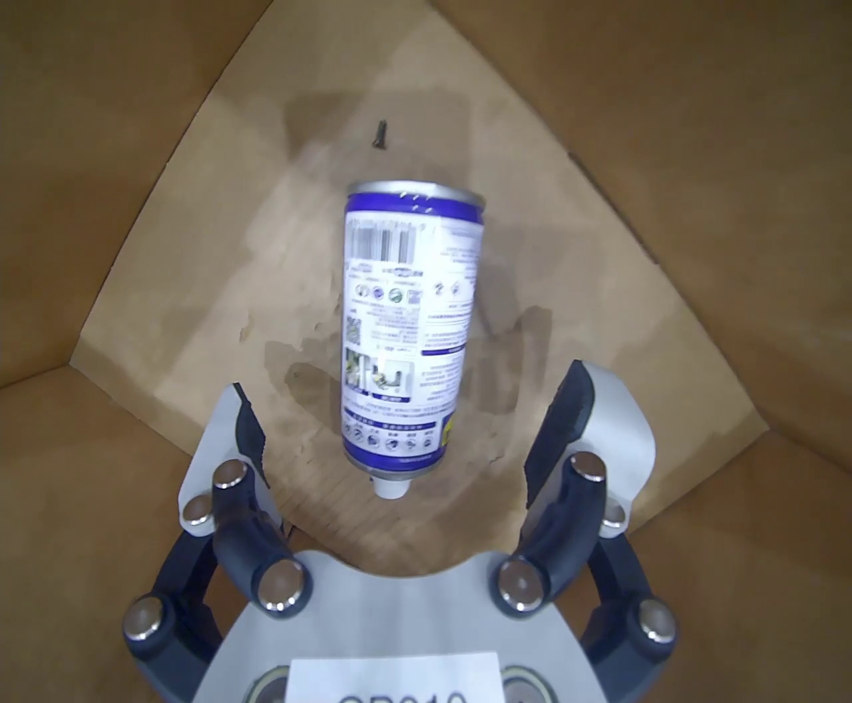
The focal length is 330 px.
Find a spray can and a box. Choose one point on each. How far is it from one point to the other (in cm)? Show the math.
Spray can: pixel (409, 312), depth: about 9.4 cm
Box: pixel (134, 200), depth: about 12.4 cm
Gap across the image: about 12.0 cm
Depth gap = 12.4 - 9.4 = 3.0 cm
Total distance = sqrt(gap across the image^2 + depth gap^2) = sqrt(12.0^2 + 3.0^2) = 12.4 cm
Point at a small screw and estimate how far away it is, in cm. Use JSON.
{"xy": [382, 134], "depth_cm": 12.0}
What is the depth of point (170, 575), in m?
0.070
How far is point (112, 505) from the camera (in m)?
0.127
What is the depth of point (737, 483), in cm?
14.6
